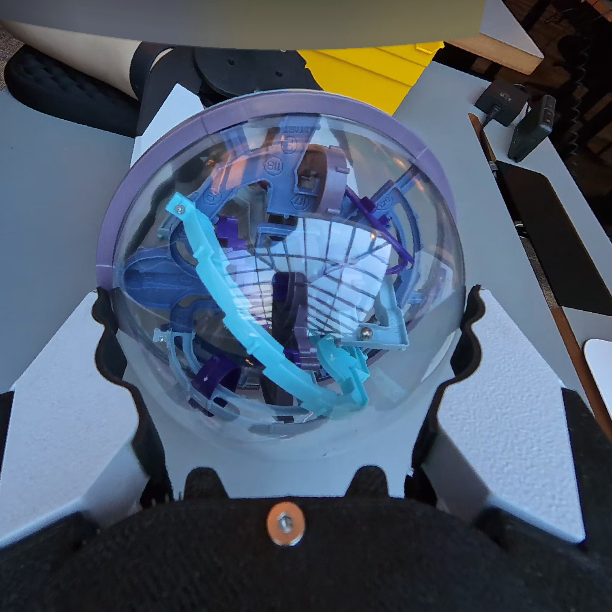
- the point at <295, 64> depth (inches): 8.1
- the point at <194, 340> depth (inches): 4.9
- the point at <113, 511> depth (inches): 2.5
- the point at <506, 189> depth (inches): 18.9
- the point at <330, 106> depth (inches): 4.4
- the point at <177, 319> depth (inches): 4.8
